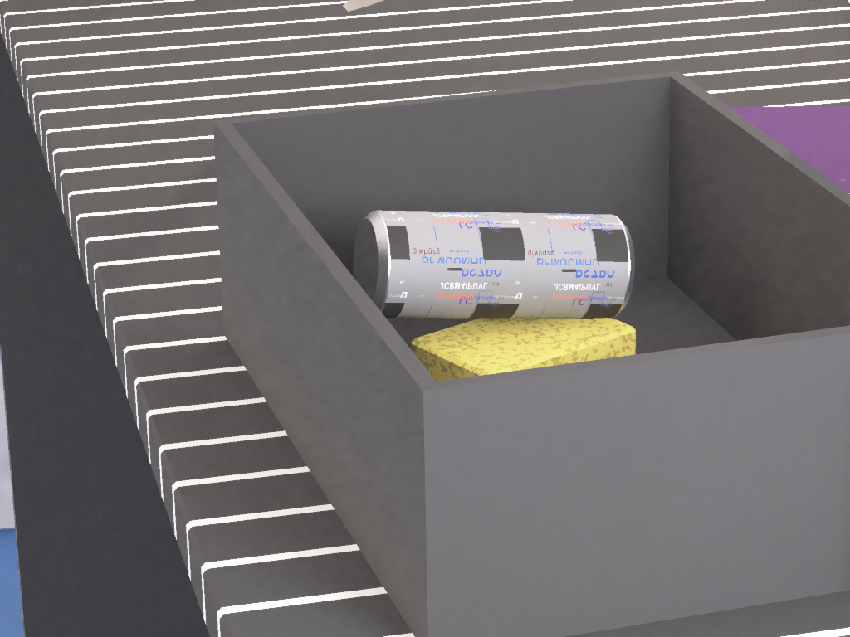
3D distance between the point at 489,189 and the can at pixel 495,265 = 0.14 m.
distance from camera to the can at pixel 495,265 = 1.33 m.
nearest to cam (the point at 13,108|the point at 486,303) = The point at 486,303.
the point at 489,189 compared to the point at 61,277, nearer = The point at 489,189.
the point at 818,185 z distance from camera = 1.30 m.
